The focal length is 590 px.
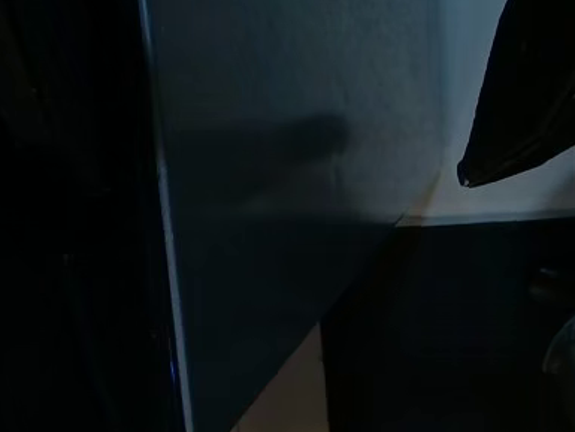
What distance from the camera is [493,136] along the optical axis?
0.102 metres

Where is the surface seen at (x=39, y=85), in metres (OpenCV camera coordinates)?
(-0.027, -0.014, 0.064)

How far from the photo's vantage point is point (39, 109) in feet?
0.216

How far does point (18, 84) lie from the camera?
6.4 centimetres

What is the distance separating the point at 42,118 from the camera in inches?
2.64

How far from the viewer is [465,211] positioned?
0.929 meters

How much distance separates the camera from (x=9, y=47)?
0.201 ft

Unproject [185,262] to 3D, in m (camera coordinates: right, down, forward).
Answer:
(-0.020, 0.009, 0.118)

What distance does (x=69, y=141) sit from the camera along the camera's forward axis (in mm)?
73

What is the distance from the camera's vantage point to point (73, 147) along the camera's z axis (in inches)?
2.91

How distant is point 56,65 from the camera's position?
67mm
